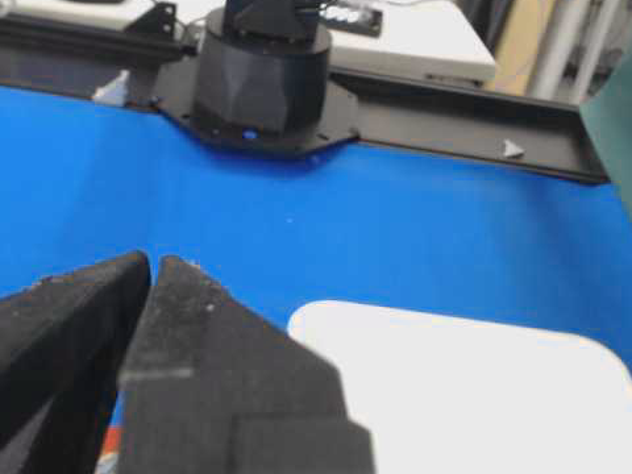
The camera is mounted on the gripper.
farther from lens, point column 544, row 73 or the white case located at column 477, row 407	point column 544, row 73
farther from lens, point column 142, row 121 or point column 154, row 319	point column 142, row 121
farther from lens, point column 162, row 333 or point column 540, row 74	point column 540, row 74
farther from lens, point column 549, row 395 or point column 601, row 171	point column 601, row 171
d(the white case located at column 477, row 407, point column 540, row 74)	195.7 cm
